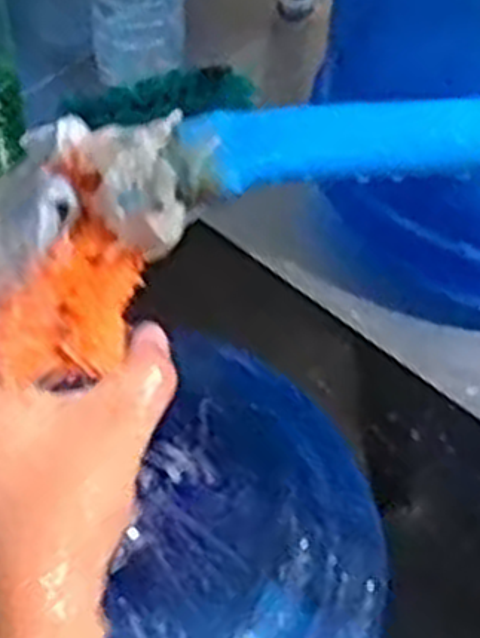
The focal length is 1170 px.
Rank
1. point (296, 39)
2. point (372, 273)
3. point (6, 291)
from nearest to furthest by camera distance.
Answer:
point (6, 291) → point (372, 273) → point (296, 39)

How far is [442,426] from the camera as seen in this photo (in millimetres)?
656

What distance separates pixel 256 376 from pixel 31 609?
21.2 centimetres

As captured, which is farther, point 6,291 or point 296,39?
point 296,39

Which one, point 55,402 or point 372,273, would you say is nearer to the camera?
point 55,402

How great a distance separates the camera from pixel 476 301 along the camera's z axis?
0.655 m

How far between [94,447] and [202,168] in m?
0.107

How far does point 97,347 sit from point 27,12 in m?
0.471

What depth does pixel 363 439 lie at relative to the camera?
748mm

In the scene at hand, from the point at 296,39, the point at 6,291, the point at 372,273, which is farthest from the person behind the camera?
the point at 296,39

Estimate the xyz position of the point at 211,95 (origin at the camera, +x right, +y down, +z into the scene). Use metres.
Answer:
(-0.019, -0.142, 0.748)

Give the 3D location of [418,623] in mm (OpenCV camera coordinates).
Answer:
(133, 231, 898)

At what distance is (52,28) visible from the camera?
2.576 feet

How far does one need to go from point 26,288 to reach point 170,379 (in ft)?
0.227

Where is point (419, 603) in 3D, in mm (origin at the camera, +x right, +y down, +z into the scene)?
(135, 216, 904)

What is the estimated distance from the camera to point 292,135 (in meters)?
0.320

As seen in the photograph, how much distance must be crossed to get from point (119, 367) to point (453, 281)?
0.313 m

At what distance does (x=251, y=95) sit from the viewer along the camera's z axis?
75.7cm

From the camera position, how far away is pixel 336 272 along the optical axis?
0.682m

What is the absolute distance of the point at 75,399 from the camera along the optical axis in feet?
1.240

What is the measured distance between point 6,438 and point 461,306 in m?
0.354

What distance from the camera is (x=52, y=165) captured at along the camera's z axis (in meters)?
0.349

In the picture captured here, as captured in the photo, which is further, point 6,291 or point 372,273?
point 372,273
